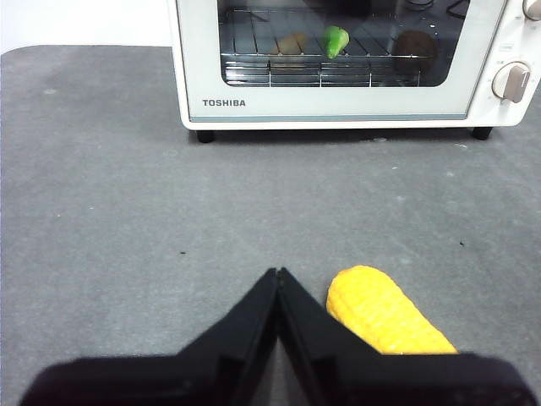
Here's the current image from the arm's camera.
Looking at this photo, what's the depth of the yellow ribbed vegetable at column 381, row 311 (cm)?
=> 19.8 centimeters
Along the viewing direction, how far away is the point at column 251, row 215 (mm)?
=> 328 millimeters
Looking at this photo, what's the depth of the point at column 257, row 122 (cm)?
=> 39.4 centimeters
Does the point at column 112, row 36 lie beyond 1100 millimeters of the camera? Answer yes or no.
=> no
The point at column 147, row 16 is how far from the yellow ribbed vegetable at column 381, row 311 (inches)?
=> 26.4 inches
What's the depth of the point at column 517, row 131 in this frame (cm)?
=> 47.3 centimeters
